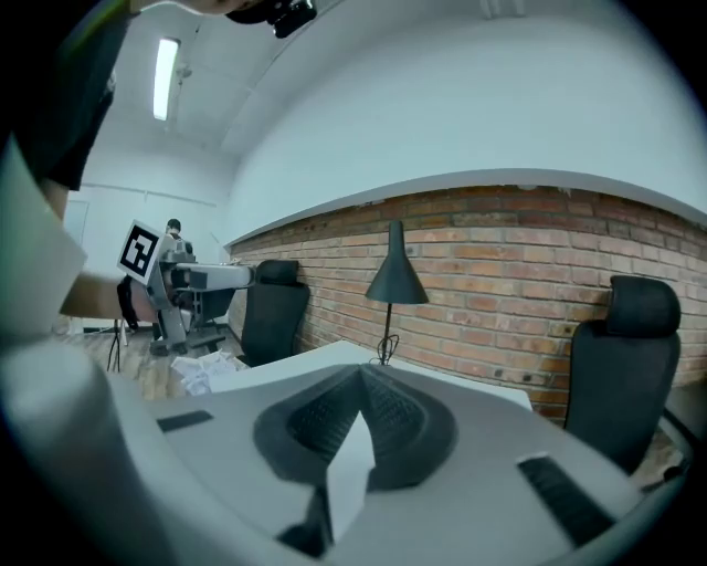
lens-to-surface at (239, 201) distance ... 2020 mm
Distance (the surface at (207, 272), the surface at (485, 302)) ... 697 mm
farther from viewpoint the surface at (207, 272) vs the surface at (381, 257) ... the surface at (381, 257)
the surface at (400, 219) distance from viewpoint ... 691 mm
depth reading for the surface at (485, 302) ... 483 mm
